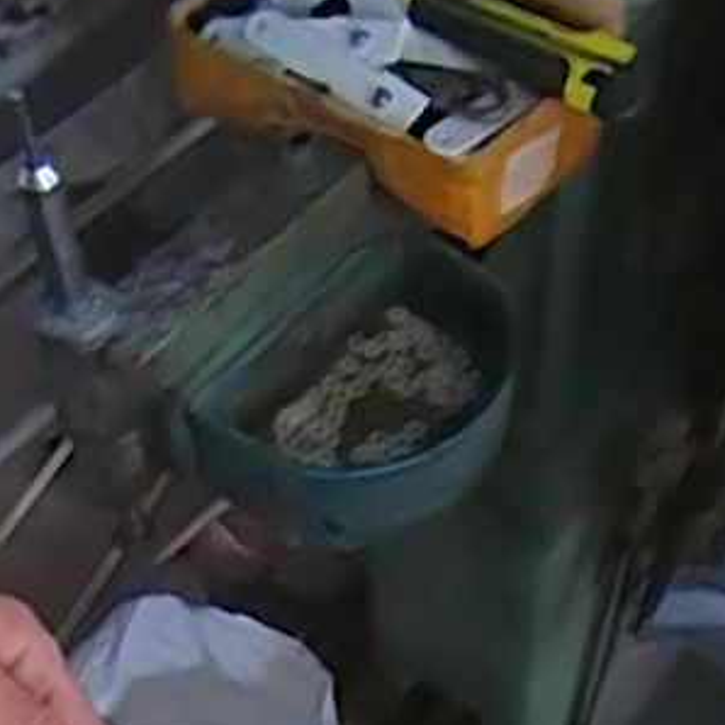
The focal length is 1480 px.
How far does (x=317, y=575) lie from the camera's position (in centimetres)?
162.1

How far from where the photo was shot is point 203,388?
0.647 meters

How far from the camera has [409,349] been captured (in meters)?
0.756

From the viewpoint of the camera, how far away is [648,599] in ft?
3.729

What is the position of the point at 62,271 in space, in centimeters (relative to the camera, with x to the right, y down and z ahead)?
(-11.4, -3.4, 57.1)

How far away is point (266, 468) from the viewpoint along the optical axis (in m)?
0.644

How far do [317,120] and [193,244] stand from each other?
0.268ft

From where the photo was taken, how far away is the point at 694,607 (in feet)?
5.138

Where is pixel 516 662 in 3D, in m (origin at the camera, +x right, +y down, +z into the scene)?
(0.117, 0.227, 1.104)

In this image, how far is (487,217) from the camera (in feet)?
2.164

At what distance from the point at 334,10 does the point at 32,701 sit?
0.395 m

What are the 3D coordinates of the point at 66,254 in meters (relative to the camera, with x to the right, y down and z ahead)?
(-0.111, -0.040, 0.565)

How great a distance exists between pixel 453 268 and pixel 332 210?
0.229 ft

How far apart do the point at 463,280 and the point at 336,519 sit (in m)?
0.145

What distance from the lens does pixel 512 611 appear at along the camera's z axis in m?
1.069

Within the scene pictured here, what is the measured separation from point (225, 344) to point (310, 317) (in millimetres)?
63

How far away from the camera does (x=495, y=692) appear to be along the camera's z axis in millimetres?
1161
